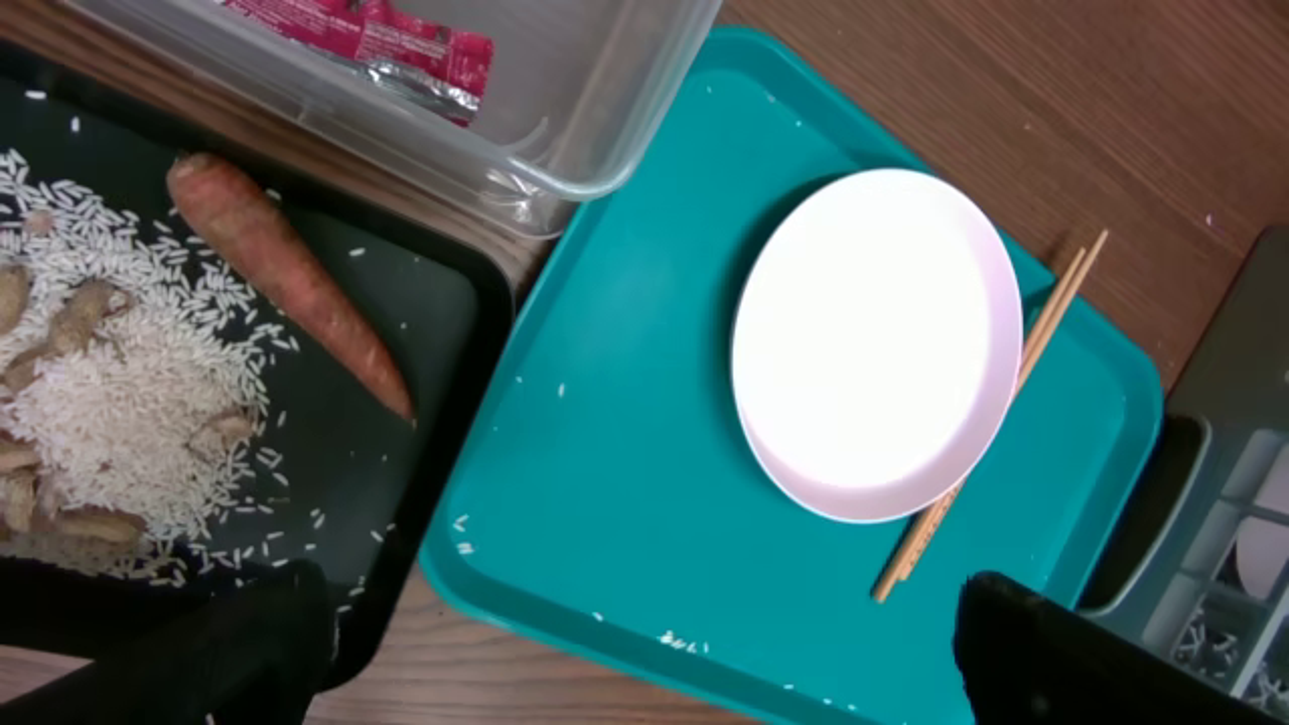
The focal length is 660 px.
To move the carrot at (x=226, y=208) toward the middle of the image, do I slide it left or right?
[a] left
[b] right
b
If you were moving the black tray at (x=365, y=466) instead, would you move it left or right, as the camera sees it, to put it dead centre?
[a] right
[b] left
a
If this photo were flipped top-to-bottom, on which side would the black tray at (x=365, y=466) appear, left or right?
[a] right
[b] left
b
